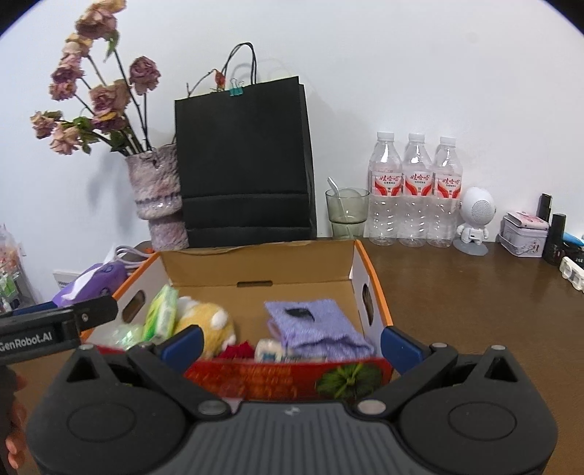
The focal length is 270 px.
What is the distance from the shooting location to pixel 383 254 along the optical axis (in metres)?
0.499

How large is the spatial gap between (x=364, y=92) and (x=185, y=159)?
36.7 centimetres

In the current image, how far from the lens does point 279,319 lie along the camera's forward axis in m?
0.281

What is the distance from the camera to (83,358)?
66 millimetres

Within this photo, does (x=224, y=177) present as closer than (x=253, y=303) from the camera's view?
No

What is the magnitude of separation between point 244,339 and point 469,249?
18.41 inches

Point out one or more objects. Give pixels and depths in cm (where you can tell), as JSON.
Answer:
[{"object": "black paper bag", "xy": [245, 164], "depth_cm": 44.8}, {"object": "white figurine", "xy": [475, 219], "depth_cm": 44.9}, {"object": "glass", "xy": [347, 212]}, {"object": "yellow plush toy", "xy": [208, 322], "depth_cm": 27.5}, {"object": "green tissue pack", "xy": [161, 314], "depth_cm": 25.7}, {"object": "purple cloth", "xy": [314, 325]}]

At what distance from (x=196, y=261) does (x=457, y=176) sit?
49.6 centimetres

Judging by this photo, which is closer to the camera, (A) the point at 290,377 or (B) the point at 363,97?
(A) the point at 290,377

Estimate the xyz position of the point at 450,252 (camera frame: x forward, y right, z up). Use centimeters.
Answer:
(48.5, 31.8, 2.2)

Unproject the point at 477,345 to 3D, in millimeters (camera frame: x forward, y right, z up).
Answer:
(270, 229, -102)

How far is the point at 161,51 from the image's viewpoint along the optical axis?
1.436 ft

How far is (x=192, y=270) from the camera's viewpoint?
1.409 ft

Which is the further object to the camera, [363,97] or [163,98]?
[163,98]

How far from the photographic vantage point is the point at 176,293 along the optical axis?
0.285m

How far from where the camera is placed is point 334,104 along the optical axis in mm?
464

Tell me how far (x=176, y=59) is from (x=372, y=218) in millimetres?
571

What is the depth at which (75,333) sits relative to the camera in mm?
117
